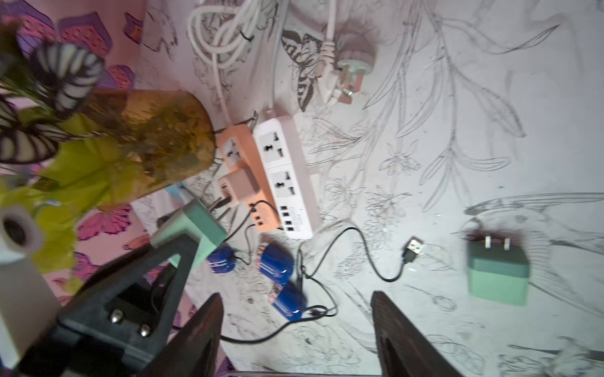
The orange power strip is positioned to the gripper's left.
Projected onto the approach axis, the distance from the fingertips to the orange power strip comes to 9.5 in.
